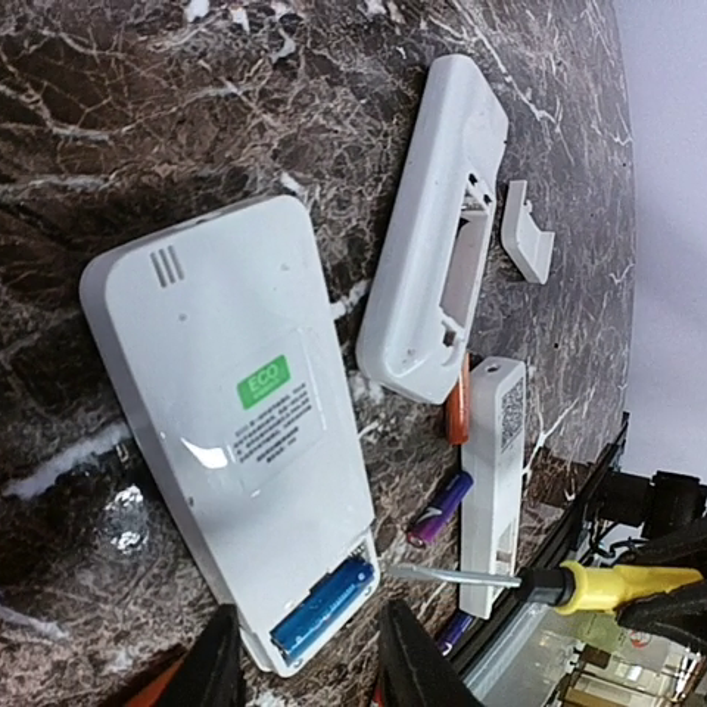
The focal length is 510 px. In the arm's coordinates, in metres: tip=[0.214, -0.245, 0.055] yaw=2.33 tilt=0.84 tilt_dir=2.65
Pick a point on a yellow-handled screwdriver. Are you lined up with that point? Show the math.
Yellow-handled screwdriver: at (573, 588)
Going straight down, the gripper lands at: (226, 571)
Error right in the picture ≈ 0.092 m
Error up in the picture ≈ -0.034 m
Picture right, in the arm's axes = (cos(yaw), sin(yaw)) = (cos(2.33), sin(2.33)) = (-0.688, 0.725)
Picture up, in the arm's axes = (-sin(yaw), cos(yaw)) = (-0.725, -0.688)
Move = error right × picture right + error up × picture up = 0.092 × (-0.688, 0.725) + (-0.034) × (-0.725, -0.688) = (-0.039, 0.090) m
New position = tip + move = (0.214, -0.245) + (-0.039, 0.090) = (0.175, -0.155) m
Distance to move = √((-0.039)² + 0.090²) = 0.098 m
Lined up (within 0.02 m)? 0.098 ≥ 0.02, so no
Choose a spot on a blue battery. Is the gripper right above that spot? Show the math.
Blue battery: at (305, 625)
Going straight down, the gripper lands at: (226, 571)
Error right in the picture ≈ 0.029 m
Error up in the picture ≈ -0.037 m
Picture right, in the arm's axes = (cos(yaw), sin(yaw)) = (cos(2.33), sin(2.33)) = (-0.688, 0.725)
Picture up, in the arm's axes = (-sin(yaw), cos(yaw)) = (-0.725, -0.688)
Move = error right × picture right + error up × picture up = 0.029 × (-0.688, 0.725) + (-0.037) × (-0.725, -0.688) = (0.007, 0.046) m
New position = tip + move = (0.214, -0.245) + (0.007, 0.046) = (0.221, -0.199) m
Distance to move = √(0.007² + 0.046²) = 0.047 m
Lined up (within 0.02 m)? 0.047 ≥ 0.02, so no
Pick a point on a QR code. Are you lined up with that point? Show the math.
QR code: at (511, 405)
Going straight down, the gripper lands at: (226, 571)
Error right in the picture ≈ 0.153 m
Error up in the picture ≈ 0.008 m
Picture right, in the arm's axes = (cos(yaw), sin(yaw)) = (cos(2.33), sin(2.33)) = (-0.688, 0.725)
Picture up, in the arm's axes = (-sin(yaw), cos(yaw)) = (-0.725, -0.688)
Move = error right × picture right + error up × picture up = 0.153 × (-0.688, 0.725) + 0.008 × (-0.725, -0.688) = (-0.111, 0.105) m
New position = tip + move = (0.214, -0.245) + (-0.111, 0.105) = (0.103, -0.140) m
Distance to move = √((-0.111)² + 0.105²) = 0.153 m
Lined up (within 0.02 m)? 0.153 ≥ 0.02, so no
